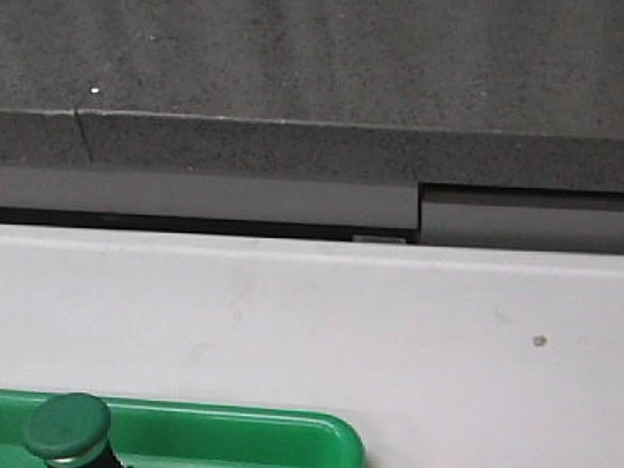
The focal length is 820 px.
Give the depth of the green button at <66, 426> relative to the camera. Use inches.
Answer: 15 in
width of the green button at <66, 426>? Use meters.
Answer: 0.04 m
